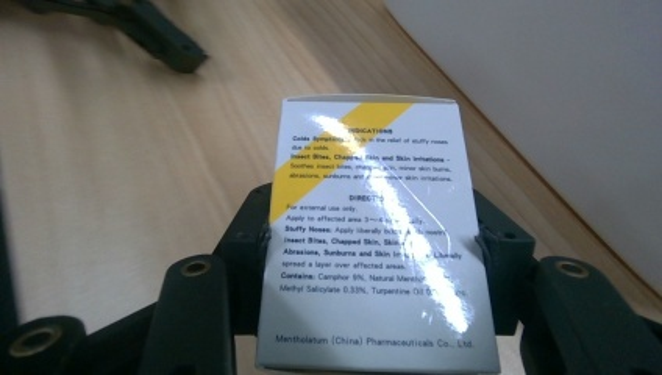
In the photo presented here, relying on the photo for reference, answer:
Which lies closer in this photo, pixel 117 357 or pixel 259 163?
pixel 117 357

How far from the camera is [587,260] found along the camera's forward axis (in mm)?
144

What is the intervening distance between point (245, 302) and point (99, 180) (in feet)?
0.429

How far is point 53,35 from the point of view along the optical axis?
0.667 feet

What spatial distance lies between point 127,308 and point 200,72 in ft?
0.420

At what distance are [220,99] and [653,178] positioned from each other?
0.627ft

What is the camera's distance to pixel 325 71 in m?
0.193

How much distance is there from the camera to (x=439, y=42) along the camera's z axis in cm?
18.2

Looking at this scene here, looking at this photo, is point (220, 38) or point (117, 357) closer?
point (117, 357)

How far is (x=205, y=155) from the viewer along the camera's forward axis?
0.167 m

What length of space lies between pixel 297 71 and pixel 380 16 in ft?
0.227

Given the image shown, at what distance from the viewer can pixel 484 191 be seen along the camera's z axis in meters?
0.159

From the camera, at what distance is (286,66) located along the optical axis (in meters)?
0.195

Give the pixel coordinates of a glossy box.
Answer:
[375, 235]

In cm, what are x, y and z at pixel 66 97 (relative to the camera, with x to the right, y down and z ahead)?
(-14.3, -4.9, 18.3)

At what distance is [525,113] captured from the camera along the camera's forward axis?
153 millimetres

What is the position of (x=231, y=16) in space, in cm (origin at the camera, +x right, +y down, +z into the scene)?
(-6.3, -10.9, 21.5)

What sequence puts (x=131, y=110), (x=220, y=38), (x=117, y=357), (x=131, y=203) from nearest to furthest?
(x=117, y=357) → (x=131, y=203) → (x=131, y=110) → (x=220, y=38)
